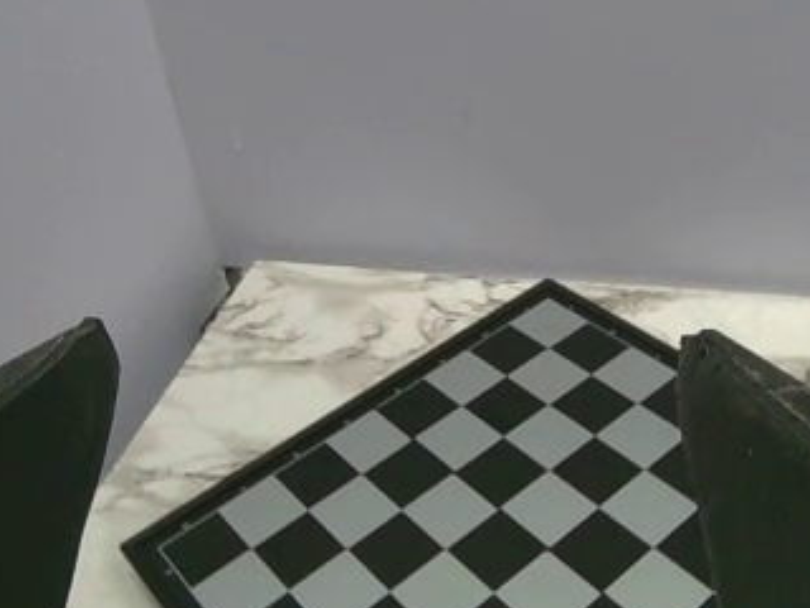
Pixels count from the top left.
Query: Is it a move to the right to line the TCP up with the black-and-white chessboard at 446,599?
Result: yes
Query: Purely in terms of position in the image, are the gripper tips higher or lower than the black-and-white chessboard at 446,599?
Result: higher
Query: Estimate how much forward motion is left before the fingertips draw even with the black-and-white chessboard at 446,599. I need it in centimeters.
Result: approx. 8.6 cm
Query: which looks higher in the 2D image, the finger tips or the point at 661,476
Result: the finger tips
